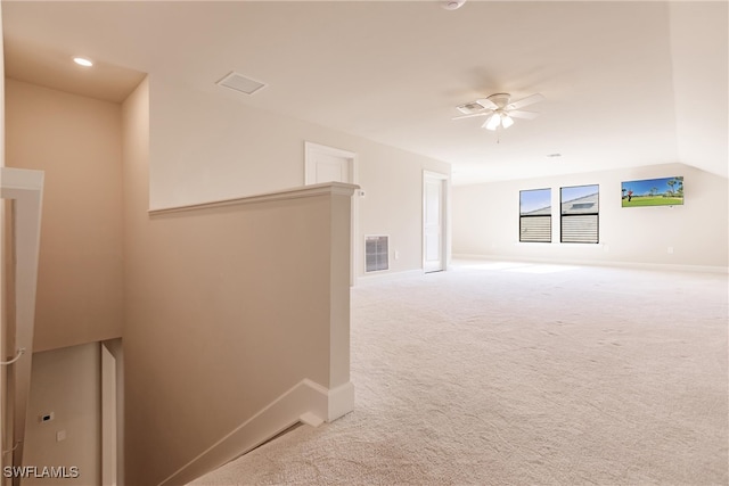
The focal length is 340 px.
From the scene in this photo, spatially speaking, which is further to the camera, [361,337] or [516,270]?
[516,270]

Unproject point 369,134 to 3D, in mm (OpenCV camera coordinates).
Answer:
(74, -1562, 4844)

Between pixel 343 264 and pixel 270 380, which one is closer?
pixel 343 264

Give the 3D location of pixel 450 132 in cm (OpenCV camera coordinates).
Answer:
(121, -155, 471)

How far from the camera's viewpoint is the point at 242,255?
1875mm

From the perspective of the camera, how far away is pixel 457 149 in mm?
5699

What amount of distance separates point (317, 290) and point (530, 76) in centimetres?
288

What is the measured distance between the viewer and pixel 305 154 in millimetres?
4242

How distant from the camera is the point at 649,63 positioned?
275cm

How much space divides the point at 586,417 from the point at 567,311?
2.13 m

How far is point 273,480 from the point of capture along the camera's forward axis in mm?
1113

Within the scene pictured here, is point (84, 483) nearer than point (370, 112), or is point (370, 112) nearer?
point (370, 112)

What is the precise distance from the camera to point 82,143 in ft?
11.0

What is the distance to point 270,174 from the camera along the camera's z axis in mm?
3910

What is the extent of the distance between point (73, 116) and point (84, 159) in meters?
0.42

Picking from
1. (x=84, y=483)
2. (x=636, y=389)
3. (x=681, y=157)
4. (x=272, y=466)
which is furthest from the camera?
(x=681, y=157)

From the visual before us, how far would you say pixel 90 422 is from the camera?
4535mm

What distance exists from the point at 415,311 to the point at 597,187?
6.61 metres

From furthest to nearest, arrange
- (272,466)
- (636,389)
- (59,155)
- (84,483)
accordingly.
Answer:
1. (84,483)
2. (59,155)
3. (636,389)
4. (272,466)

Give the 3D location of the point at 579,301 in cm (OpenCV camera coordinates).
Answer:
(240, 65, 376)

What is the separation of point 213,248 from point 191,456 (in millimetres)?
1560

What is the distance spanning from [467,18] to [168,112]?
266cm

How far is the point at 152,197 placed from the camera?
2930mm
